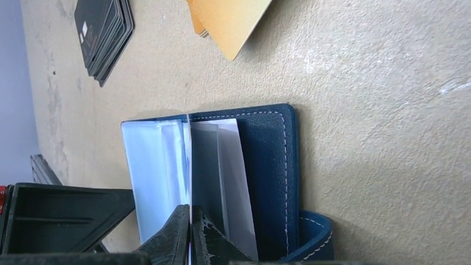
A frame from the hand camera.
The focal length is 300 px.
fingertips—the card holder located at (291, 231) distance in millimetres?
51 millimetres

